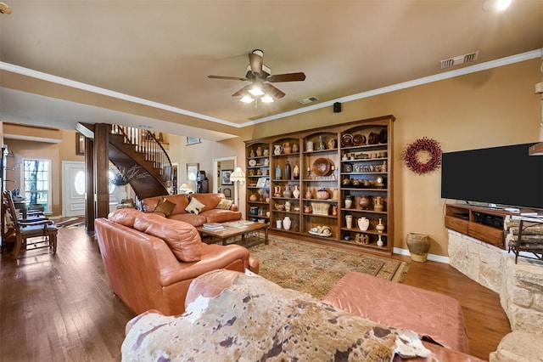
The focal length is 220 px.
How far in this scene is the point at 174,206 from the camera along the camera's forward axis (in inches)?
206

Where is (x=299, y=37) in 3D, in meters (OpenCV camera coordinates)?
(0.33, -1.69, 2.60)

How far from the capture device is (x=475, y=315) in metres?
2.15

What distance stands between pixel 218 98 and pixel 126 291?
364cm

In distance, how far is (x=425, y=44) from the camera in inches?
108

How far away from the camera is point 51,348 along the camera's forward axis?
174 centimetres

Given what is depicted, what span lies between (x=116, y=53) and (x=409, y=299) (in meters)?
4.14

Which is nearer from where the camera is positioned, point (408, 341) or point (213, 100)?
point (408, 341)

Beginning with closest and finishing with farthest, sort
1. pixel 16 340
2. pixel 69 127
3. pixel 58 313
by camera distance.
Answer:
pixel 16 340 → pixel 58 313 → pixel 69 127

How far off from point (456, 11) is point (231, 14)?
226cm

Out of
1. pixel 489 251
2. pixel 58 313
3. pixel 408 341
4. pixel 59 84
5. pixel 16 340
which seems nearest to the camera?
pixel 408 341

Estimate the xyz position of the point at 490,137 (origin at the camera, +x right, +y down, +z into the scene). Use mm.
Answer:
(3162, -630, 3182)

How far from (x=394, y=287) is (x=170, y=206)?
476 centimetres

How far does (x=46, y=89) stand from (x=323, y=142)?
4.89 meters

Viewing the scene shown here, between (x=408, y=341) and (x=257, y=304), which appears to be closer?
(x=408, y=341)

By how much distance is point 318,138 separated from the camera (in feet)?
16.1

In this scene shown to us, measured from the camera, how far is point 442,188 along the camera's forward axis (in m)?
3.32

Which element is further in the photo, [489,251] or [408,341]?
[489,251]

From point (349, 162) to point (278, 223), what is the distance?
217cm

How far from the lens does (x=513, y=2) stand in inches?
82.8

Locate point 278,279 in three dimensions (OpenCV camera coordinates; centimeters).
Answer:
(9, 127, 286)

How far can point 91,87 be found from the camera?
3871 mm

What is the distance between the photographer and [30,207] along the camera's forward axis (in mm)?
6383
